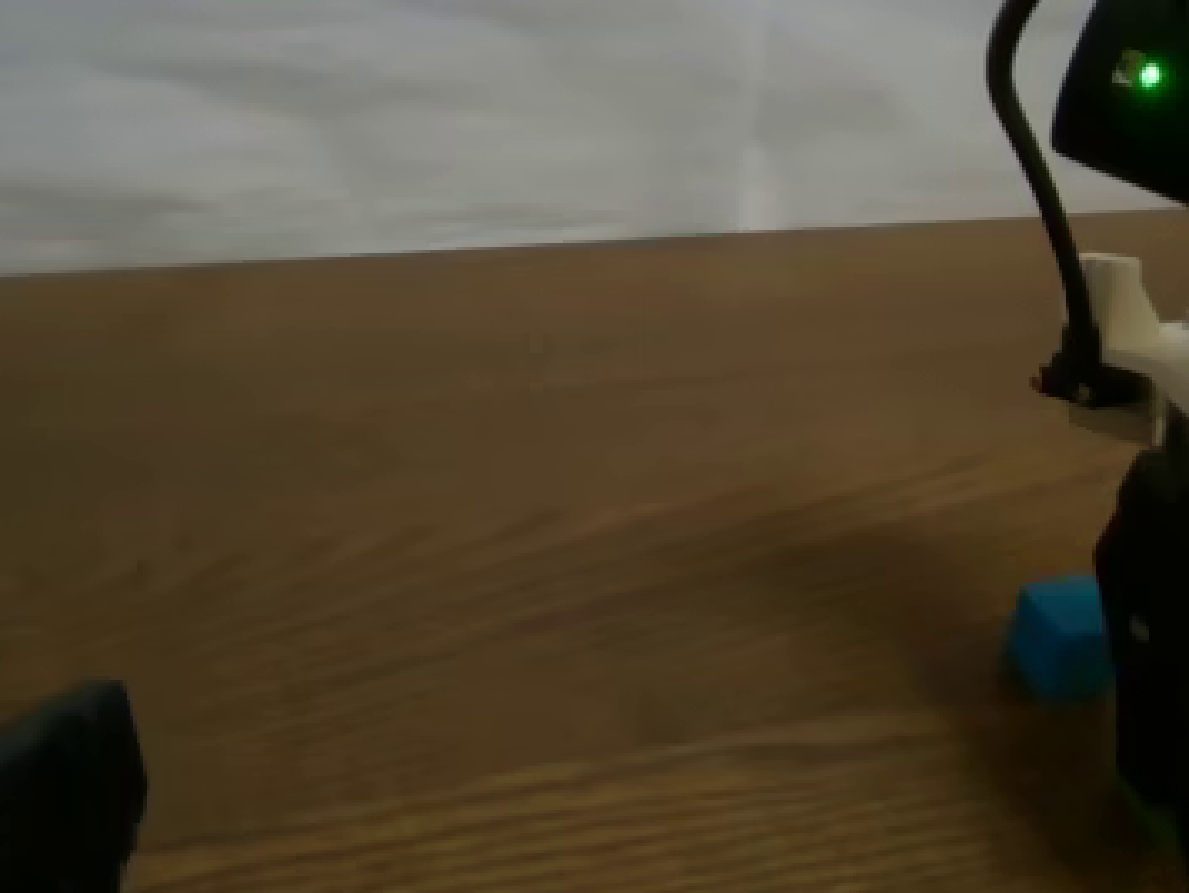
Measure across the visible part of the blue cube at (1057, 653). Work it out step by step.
Actual size: about 3.8 cm
Opposite edges: (1046, 584), (1066, 702)
Apparent size = sqrt((1066 - 1046)^2 + (702 - 584)^2) = 120 px
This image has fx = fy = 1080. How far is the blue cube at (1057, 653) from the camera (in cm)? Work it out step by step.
Distance = focal length * actual size / apparent size = 1080 * 3.8 / 120 = 34.2 cm
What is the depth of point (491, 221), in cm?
64.8
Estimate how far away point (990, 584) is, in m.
0.401
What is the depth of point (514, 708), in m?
0.335
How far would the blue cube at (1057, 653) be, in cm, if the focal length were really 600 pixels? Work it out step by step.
Distance = focal length * actual size / apparent size = 600 * 3.8 / 120 = 19.0 cm
